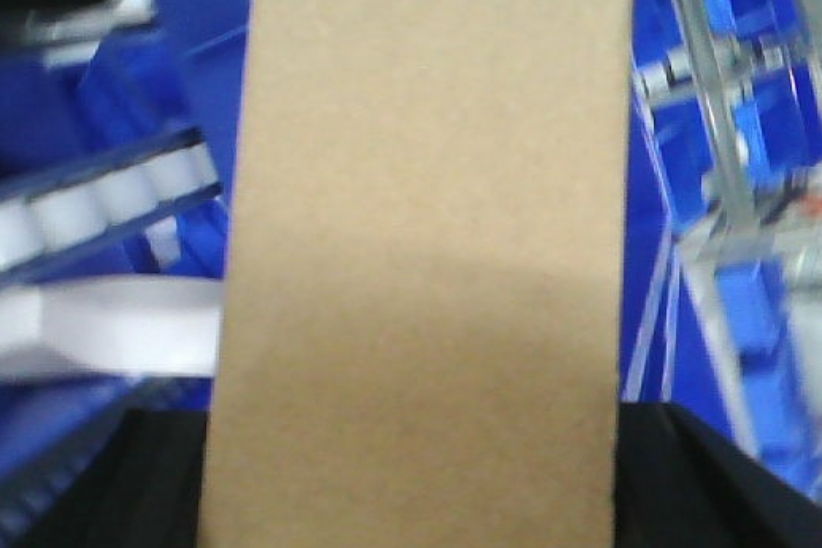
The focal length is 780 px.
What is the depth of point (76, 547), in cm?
7.9
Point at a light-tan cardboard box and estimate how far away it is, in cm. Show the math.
Position in the image: (408, 501)
Edge pixels: (231, 264), (617, 279)
Span in the image = √((617 - 231)² + (279 - 264)²) = 386 px
True span ≈ 4.9 cm
Distance from the camera = focal length · true span / span in the image = 780 · 4.9 / 386 = 9.9 cm
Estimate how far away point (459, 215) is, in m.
0.09
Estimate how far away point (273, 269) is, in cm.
9.4
